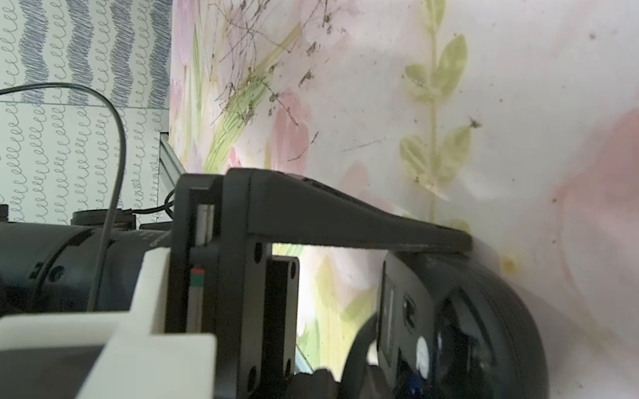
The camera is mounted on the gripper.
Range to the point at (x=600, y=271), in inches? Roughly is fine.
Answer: 5 in.
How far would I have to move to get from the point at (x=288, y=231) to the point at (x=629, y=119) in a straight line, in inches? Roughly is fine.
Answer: 4 in.
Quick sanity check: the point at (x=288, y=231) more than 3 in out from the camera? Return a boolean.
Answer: True
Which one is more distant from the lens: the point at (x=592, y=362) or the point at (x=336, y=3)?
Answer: The point at (x=336, y=3).
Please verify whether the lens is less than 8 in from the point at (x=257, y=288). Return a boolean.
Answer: True
